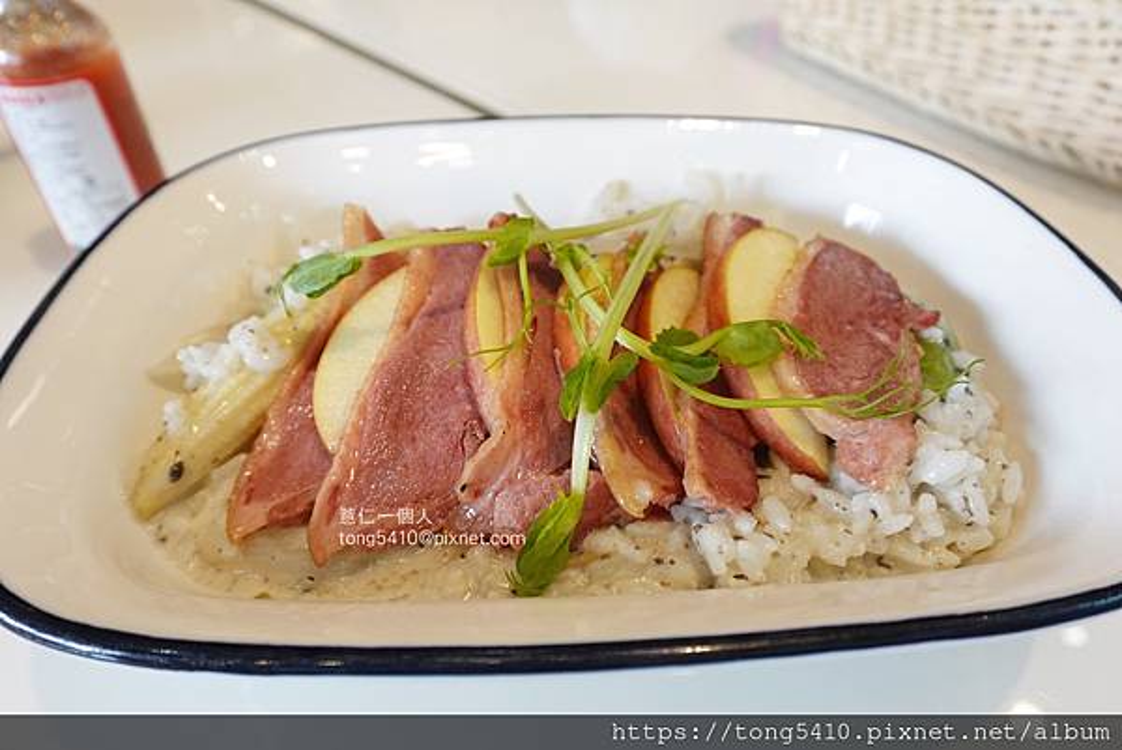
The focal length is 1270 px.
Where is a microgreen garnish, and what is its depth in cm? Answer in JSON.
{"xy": [588, 404], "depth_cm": 24.2}
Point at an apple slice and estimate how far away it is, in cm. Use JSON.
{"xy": [758, 302], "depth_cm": 27.2}
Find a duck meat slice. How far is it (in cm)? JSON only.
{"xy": [290, 414], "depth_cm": 26.3}
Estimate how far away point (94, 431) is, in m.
0.254
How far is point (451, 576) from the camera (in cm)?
24.5
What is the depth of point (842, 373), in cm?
26.1
